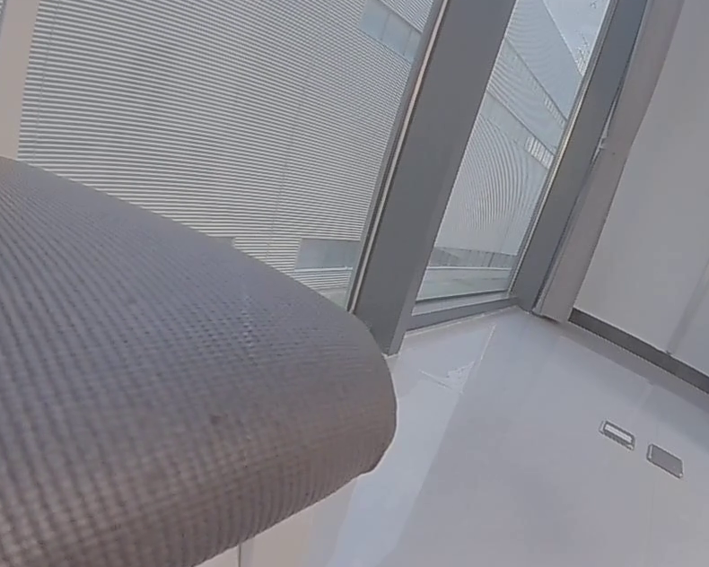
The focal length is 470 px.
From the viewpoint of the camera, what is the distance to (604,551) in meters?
0.67

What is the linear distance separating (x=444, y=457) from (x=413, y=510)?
196mm

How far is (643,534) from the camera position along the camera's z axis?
741mm

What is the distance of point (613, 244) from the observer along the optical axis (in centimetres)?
220.9

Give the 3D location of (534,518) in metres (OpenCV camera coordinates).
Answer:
(0.330, 0.413, 0.729)

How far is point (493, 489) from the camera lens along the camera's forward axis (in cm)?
79.1

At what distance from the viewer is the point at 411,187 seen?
123.8 centimetres

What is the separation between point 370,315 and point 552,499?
69.5 cm

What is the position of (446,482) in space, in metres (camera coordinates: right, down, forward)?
(0.168, 0.358, 0.784)

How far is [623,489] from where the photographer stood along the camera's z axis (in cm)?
88.4

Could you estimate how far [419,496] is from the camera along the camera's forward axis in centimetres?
72.6

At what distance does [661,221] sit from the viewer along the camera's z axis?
6.839 feet

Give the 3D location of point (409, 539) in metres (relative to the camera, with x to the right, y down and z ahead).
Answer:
(0.081, 0.381, 0.623)

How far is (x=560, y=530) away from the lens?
709 millimetres
